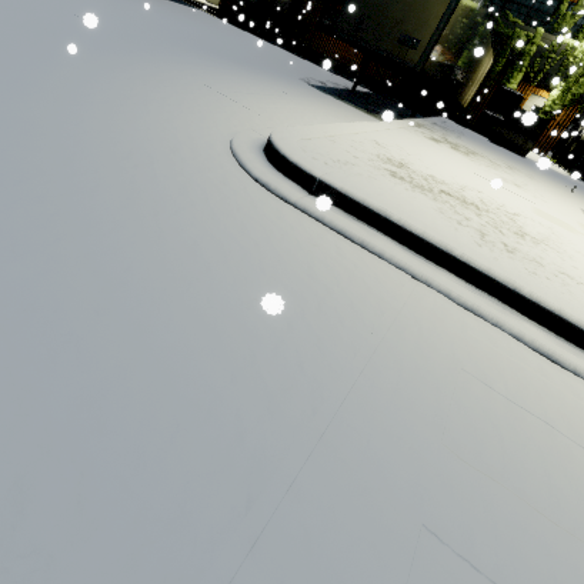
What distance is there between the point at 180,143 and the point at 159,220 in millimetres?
1785

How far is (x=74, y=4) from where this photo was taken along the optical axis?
8.82 meters

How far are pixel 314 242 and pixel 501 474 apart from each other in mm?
2144

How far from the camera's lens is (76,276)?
231 centimetres

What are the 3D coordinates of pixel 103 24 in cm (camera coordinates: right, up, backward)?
(-368, 521, -821)

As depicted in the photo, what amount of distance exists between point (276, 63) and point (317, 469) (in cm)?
1437

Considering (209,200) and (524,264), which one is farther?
(524,264)

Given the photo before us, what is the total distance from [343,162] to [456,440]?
12.4 feet

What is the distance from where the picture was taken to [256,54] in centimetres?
1385

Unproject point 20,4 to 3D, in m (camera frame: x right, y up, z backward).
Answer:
(-4.53, 4.80, -6.88)

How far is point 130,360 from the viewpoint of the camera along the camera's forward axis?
2032 millimetres

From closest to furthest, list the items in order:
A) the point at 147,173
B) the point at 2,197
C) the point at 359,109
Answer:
the point at 2,197, the point at 147,173, the point at 359,109

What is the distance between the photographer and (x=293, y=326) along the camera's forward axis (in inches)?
110

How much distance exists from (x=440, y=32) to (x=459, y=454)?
11.4 meters

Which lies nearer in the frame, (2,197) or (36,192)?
(2,197)

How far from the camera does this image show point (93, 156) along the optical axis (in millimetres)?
3513

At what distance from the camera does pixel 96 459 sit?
1.62m

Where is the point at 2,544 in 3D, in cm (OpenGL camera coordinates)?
(-84, -73, -131)

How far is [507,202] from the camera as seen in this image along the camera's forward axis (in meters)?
7.72

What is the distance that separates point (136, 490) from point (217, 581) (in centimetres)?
39

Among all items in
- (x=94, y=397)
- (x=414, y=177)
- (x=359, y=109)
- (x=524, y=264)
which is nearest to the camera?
(x=94, y=397)

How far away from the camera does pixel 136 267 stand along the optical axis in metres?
2.58

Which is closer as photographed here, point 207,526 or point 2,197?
point 207,526
